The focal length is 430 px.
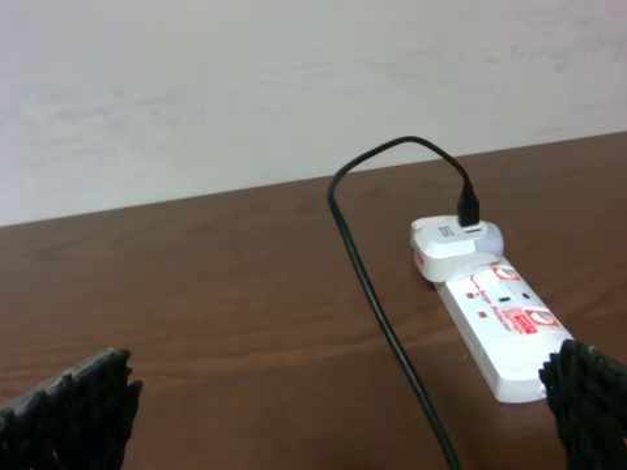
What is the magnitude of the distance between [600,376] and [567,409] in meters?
0.016

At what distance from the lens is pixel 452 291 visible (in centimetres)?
33.4

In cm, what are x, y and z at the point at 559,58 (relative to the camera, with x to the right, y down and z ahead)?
(34.0, -24.4, 56.6)

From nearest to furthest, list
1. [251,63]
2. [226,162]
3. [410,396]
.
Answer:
[410,396] → [251,63] → [226,162]

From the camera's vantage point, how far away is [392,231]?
461mm

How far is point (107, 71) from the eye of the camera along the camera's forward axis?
0.536m

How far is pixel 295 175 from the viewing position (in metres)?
0.626

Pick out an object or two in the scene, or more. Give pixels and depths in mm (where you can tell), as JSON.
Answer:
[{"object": "white adapter", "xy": [453, 244], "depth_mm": 353}, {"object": "black cable", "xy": [374, 298]}, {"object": "socket", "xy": [503, 320], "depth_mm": 293}]

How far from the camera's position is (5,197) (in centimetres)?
60.9

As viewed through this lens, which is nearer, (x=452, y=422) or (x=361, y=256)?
(x=452, y=422)

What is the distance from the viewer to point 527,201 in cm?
47.2

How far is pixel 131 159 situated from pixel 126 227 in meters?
0.096

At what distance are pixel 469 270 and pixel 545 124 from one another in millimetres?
395

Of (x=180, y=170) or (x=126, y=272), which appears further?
(x=180, y=170)

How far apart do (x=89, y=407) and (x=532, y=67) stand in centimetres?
65.3

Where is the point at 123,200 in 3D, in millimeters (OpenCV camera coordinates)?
(-275, -50, 625)

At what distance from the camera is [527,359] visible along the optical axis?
26.2cm

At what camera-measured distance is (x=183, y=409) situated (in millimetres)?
305
